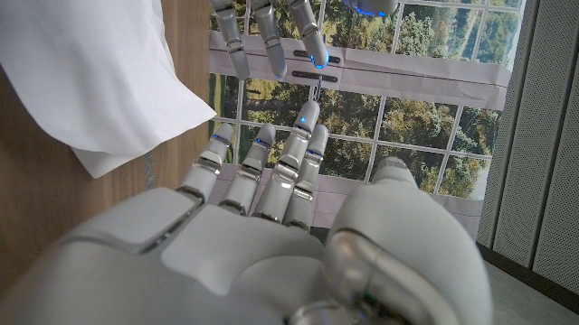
Q: Depth ordering question: the white paper sheet at (91, 82) in front of the spot at pixel (382, 145) relative to the camera? Return JSON.
A: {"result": true}
Q: Depth ordering question: the spot at pixel (526, 129) in front of the spot at pixel (385, 96) relative to the camera? Return JSON.
A: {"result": false}
Q: Depth ordering question: the spot at pixel (223, 13) in front of the spot at pixel (480, 72) relative to the camera? Return JSON.
A: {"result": true}
Q: Depth ordering question: the spot at pixel (172, 161) in front of the spot at pixel (513, 132) relative to the camera? Return JSON.
A: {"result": true}
Q: Estimate how far the spot at pixel (382, 145) lies from the white paper sheet at (91, 82) in the physical scene. I need it in centimeters. Return JSON.
A: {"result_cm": 58.7}
